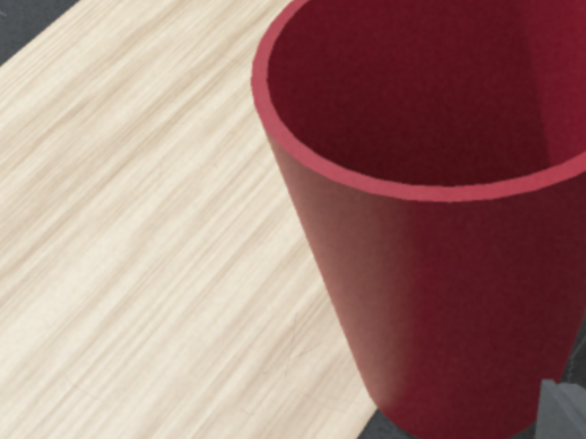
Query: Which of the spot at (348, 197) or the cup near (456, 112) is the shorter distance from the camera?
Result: spot at (348, 197)
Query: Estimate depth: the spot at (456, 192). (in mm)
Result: 135
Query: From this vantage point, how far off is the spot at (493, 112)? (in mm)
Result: 202
